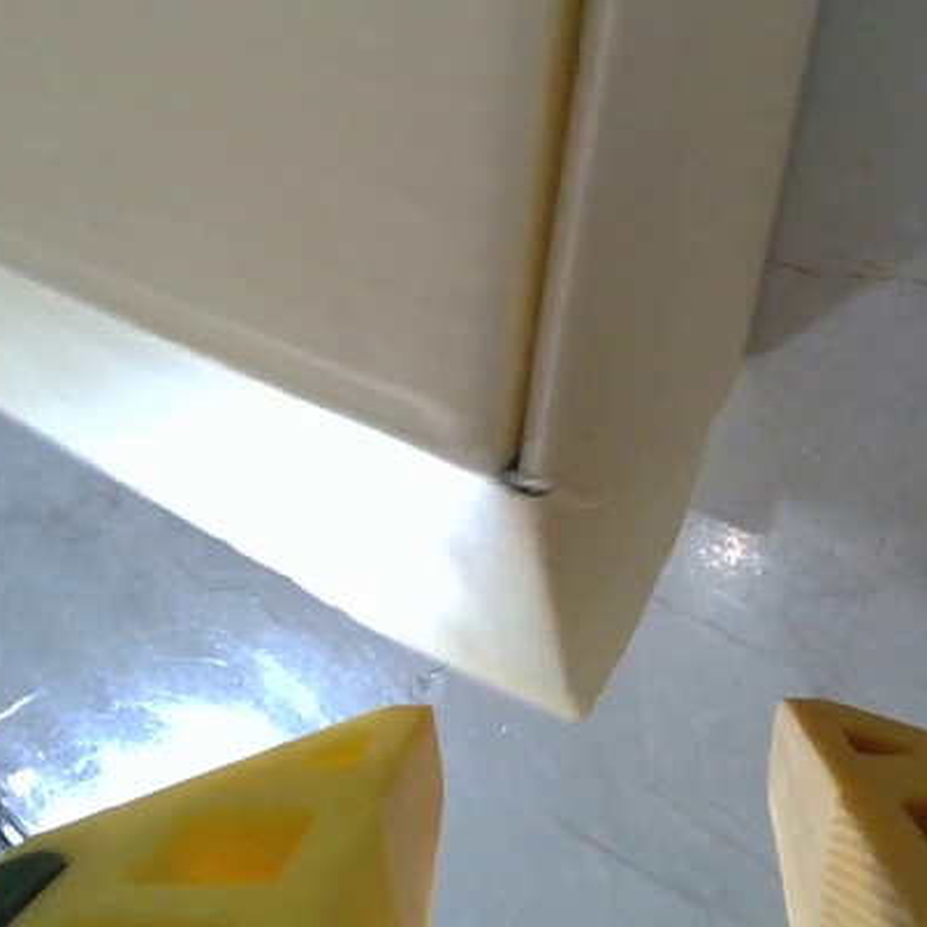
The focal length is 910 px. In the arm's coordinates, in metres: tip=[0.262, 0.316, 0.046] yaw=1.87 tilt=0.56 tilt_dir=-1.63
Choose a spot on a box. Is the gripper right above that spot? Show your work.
Box: at (622, 434)
Going straight down, the gripper lands at: (730, 613)
Error right in the picture ≈ 0.003 m
Error up in the picture ≈ 0.035 m
Picture right, in the arm's axes = (cos(yaw), sin(yaw)) = (cos(1.87), sin(1.87)) = (-0.295, 0.956)
Picture up, in the arm's axes = (-sin(yaw), cos(yaw)) = (-0.956, -0.295)
Move = error right * picture right + error up * picture up = 0.003 * (-0.295, 0.956) + 0.035 * (-0.956, -0.295) = (-0.034, -0.007) m
Goal = tip + move = (0.262, 0.316) + (-0.034, -0.007) = (0.228, 0.309) m
Length of the move = sqrt((-0.034)^2 + (-0.007)^2) = 0.035 m
Lined up (within 0.02 m)? 0.035 >= 0.02, so no
